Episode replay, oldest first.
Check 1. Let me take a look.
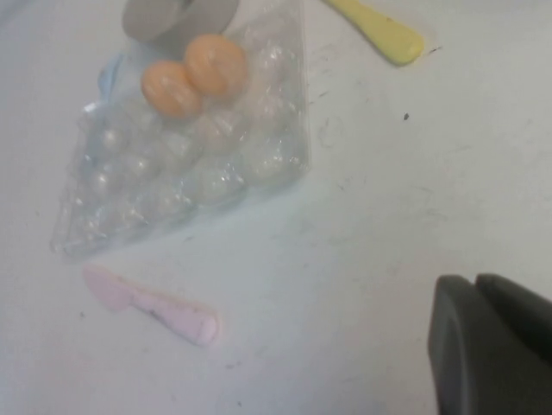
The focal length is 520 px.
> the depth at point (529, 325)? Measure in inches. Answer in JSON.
{"answer_in": 3.6}
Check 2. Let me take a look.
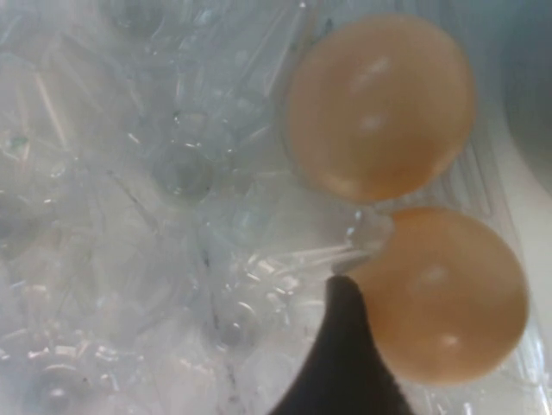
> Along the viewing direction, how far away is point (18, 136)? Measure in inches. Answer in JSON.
{"answer_in": 5.8}
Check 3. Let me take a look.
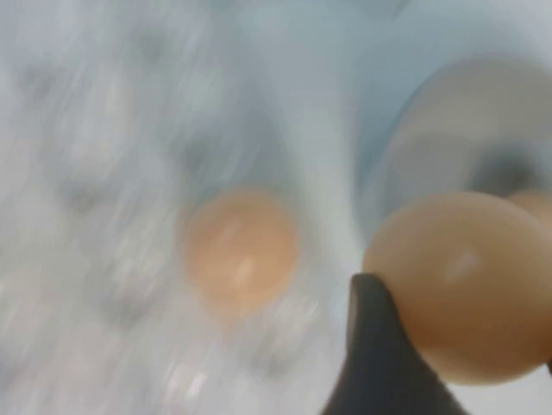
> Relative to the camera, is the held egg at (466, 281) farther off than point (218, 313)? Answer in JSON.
{"answer": false}
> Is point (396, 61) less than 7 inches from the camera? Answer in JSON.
{"answer": false}
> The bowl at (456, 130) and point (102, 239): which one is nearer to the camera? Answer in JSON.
{"answer": "point (102, 239)"}
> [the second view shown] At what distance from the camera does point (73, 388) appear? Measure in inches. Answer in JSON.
{"answer_in": 5.9}
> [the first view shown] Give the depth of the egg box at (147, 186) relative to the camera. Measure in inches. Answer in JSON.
{"answer_in": 17.6}
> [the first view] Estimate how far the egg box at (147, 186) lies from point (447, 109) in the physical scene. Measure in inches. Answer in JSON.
{"answer_in": 10.0}
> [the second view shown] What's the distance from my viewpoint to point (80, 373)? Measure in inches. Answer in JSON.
{"answer_in": 5.9}
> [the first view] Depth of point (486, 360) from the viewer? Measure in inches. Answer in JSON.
{"answer_in": 3.1}
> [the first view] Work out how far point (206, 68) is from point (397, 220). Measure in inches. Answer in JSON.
{"answer_in": 7.4}
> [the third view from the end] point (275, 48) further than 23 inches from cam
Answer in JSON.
{"answer": false}
